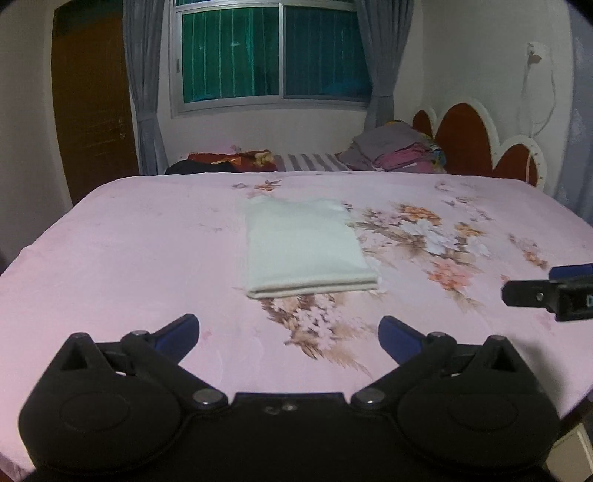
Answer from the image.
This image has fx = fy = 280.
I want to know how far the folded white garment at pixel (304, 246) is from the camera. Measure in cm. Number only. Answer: 41.0
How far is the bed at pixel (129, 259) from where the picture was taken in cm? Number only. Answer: 40.3
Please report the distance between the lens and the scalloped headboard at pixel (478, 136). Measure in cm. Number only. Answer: 126.9
